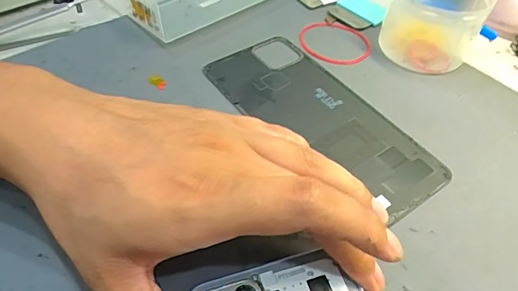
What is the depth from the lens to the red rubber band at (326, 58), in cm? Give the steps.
Edges: (300, 31), (369, 55)
Physical span parallel to the image plane ≈ 5.4 cm
Span in pixels = √((369 - 300)² + (55 - 31)²) = 73 px
Focal length ≈ 410 px
Distance = focal length × physical span / span in pixels = 410 × 5.4 / 73 = 30.3 cm
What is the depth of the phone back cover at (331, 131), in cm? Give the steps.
Edges: (232, 53), (424, 202)
Physical span parallel to the image plane ≈ 14.8 cm
Span in pixels = √((424 - 232)² + (202 - 53)²) = 243 px
Distance = focal length × physical span / span in pixels = 410 × 14.8 / 243 = 25.0 cm
